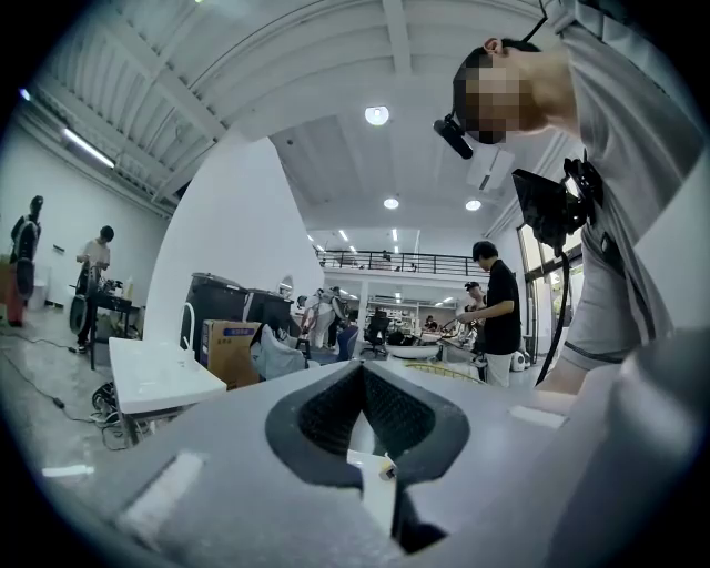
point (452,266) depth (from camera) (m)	5.83
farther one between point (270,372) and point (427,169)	point (427,169)
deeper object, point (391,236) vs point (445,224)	point (391,236)
